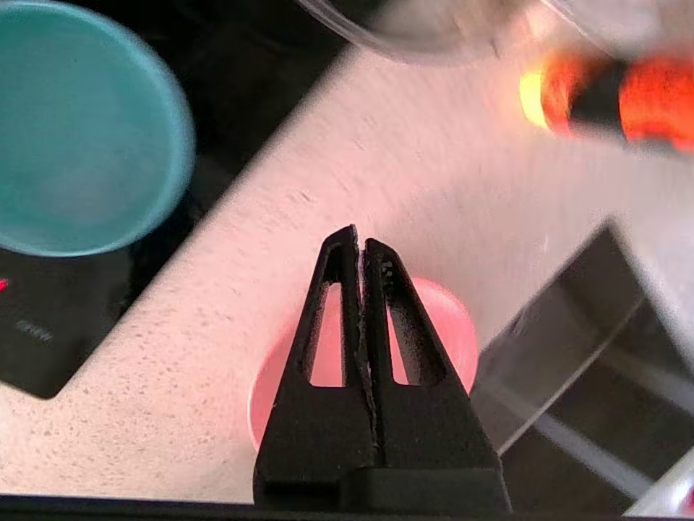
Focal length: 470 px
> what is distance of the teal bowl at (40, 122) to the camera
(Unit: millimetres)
246 mm
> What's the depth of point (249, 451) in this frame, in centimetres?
38.8 cm
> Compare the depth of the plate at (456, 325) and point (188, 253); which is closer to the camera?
Point (188, 253)
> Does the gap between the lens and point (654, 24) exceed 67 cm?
No
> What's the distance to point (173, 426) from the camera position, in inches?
13.7 in
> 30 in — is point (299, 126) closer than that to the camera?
Yes
